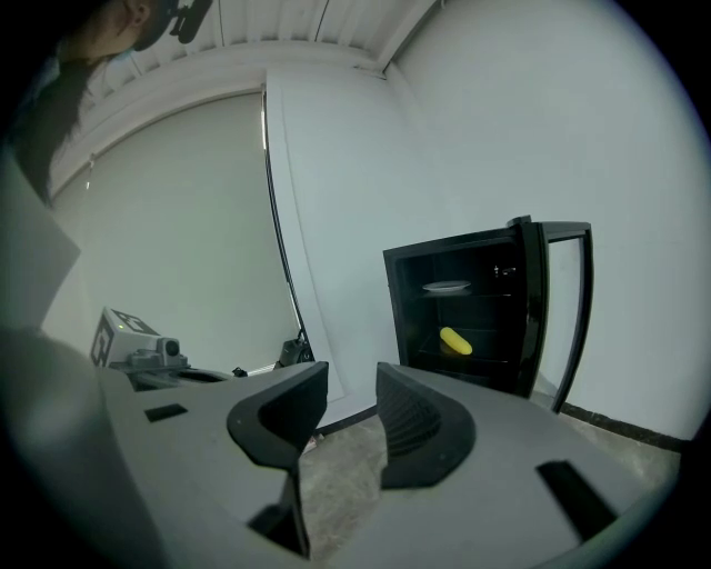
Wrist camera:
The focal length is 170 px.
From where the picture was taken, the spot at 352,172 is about 86 cm away.
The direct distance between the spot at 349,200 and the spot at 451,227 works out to 67 cm.
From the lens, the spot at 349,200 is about 87 cm away.
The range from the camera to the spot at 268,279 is 98 cm.
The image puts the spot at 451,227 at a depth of 97 cm.
